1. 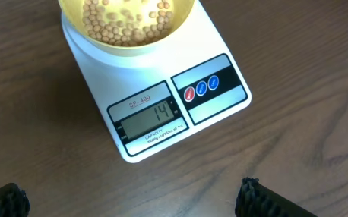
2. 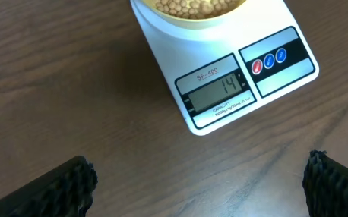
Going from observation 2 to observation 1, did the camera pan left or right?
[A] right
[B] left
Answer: [A]
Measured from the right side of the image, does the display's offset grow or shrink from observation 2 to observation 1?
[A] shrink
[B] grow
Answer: [B]
